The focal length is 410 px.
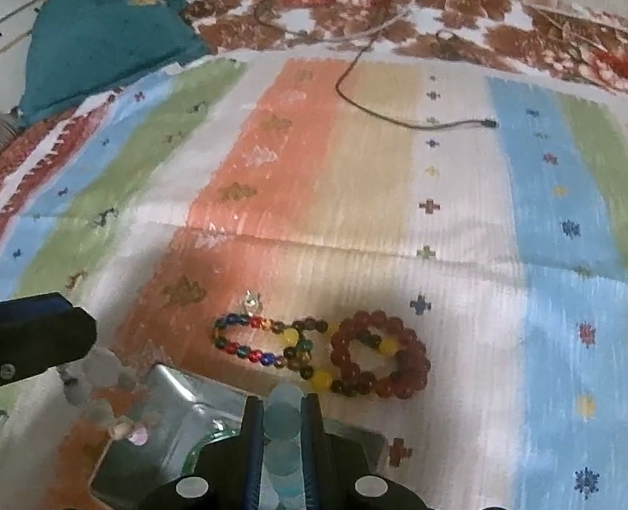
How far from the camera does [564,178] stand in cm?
38.3

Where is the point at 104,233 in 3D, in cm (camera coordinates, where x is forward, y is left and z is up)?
(39.3, 22.1, 2.9)

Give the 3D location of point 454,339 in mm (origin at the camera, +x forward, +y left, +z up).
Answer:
(278, -102, -58)

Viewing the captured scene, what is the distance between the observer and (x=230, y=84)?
0.589 meters

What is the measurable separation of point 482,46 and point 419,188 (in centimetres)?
44.3

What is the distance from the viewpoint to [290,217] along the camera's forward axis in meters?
0.378

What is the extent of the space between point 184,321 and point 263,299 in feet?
0.214

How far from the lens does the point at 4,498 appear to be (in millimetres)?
201

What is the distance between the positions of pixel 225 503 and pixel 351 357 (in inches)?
8.50

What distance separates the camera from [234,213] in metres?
0.387

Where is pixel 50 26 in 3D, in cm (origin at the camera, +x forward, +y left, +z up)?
(74.0, 62.9, 60.5)

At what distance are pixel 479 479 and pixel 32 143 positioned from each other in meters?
0.800

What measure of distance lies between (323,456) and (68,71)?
2.904ft

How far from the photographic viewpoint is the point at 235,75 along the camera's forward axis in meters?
0.608

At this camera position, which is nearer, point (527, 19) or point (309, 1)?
point (527, 19)

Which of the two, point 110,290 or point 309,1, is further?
point 309,1

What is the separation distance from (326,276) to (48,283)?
288mm

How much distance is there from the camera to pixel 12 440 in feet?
0.777

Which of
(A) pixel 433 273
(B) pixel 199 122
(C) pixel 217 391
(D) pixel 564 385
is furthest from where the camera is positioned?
(B) pixel 199 122

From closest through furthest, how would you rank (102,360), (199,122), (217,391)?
(102,360) < (217,391) < (199,122)

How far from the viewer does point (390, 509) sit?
6.4 centimetres

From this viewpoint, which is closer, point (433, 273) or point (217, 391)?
point (217, 391)

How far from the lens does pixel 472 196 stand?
37.4 centimetres
